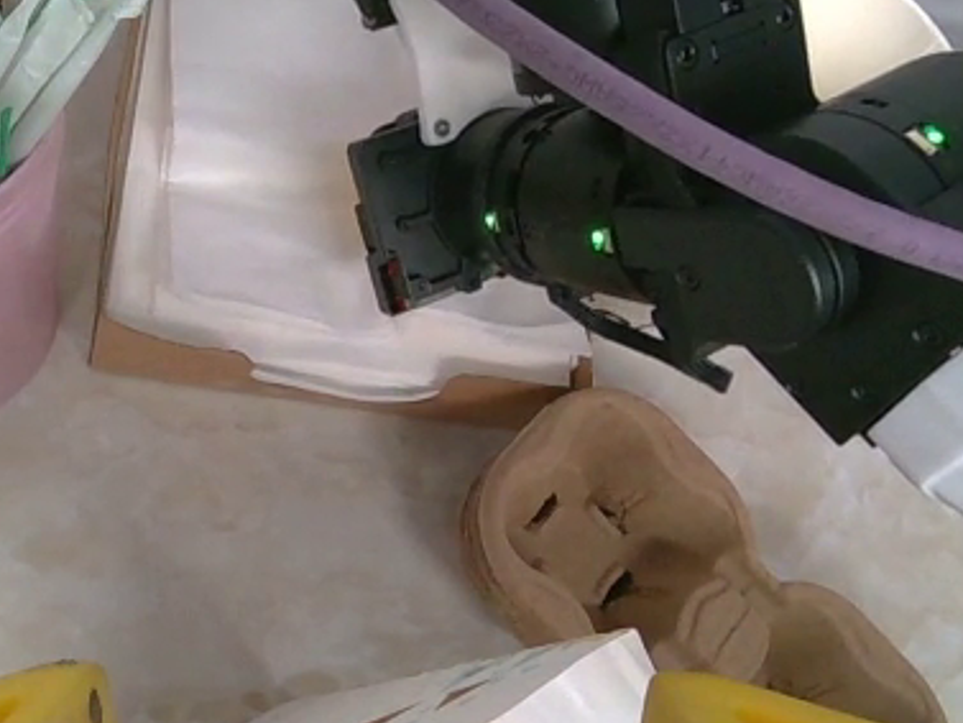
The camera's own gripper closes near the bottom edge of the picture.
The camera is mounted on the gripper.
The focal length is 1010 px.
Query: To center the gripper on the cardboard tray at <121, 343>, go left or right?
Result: My answer: left.
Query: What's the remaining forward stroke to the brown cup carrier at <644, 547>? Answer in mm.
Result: Around 280 mm to go.
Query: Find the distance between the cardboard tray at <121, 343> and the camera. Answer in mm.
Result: 392 mm.
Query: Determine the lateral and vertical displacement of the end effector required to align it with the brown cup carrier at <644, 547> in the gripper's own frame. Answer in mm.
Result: Go 114 mm right and 192 mm down.
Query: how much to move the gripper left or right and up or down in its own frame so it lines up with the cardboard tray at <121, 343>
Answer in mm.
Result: Go 100 mm left and 98 mm down.
